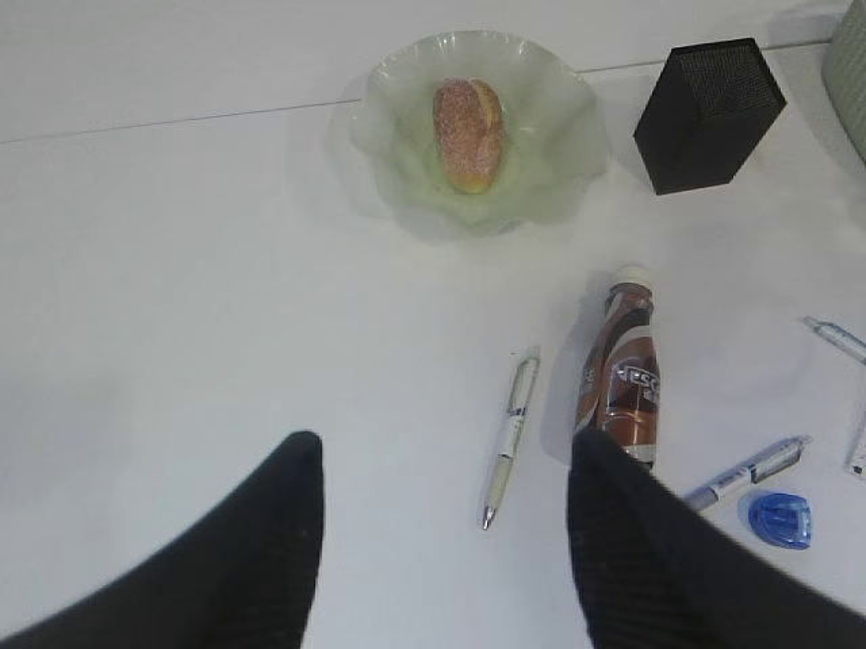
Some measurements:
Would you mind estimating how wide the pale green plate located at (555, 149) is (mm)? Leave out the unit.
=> 204
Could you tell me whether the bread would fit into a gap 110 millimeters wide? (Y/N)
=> Y
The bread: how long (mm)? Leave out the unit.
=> 97
